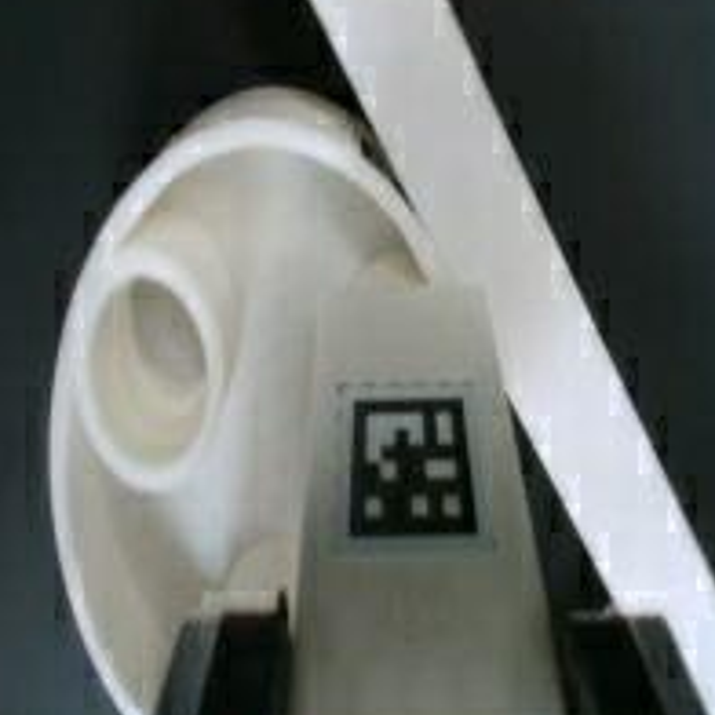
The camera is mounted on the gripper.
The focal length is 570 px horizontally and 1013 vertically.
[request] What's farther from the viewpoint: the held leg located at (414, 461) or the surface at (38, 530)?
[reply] surface at (38, 530)
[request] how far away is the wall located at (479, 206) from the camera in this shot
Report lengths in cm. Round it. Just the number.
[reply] 13
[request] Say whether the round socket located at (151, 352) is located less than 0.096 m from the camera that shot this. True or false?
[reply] false
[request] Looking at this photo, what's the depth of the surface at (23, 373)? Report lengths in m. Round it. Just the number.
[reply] 0.17
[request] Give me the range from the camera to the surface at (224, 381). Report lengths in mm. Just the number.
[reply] 147
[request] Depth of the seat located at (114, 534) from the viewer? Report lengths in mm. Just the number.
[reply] 159
